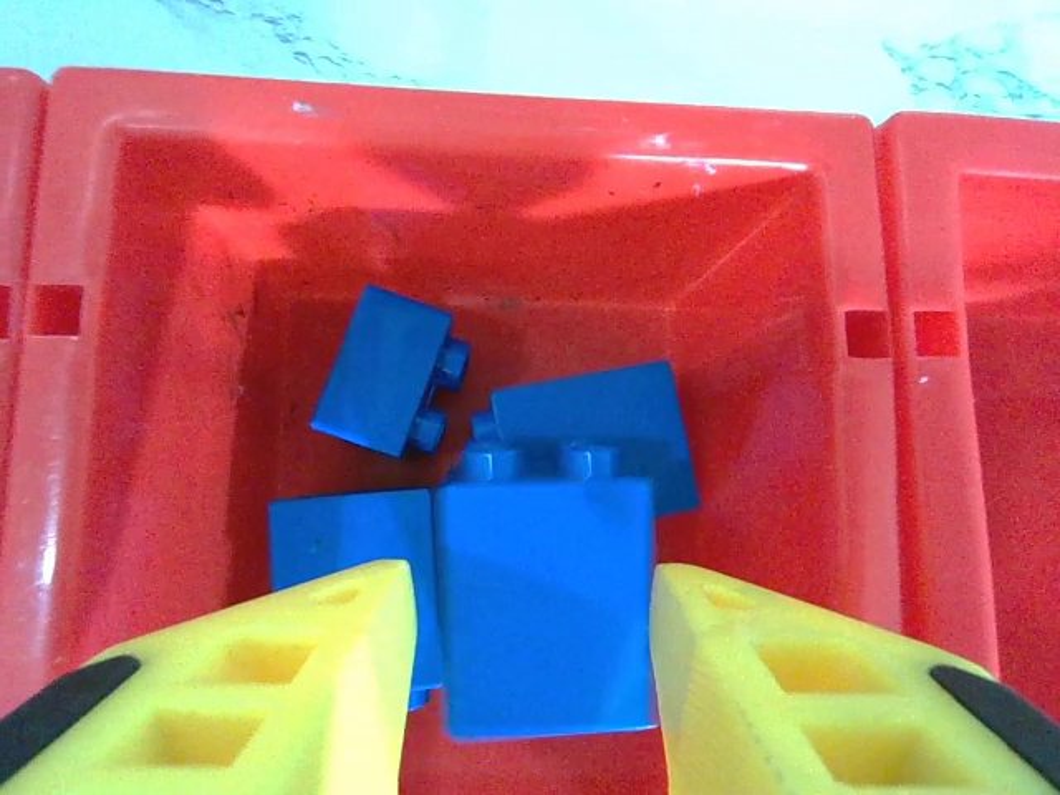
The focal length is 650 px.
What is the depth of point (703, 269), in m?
0.137
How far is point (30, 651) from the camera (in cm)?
7.9
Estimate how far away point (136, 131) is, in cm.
8.8
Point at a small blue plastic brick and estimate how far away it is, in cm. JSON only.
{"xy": [626, 409], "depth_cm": 13.5}
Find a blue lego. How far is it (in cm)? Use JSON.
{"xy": [399, 355], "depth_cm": 13.2}
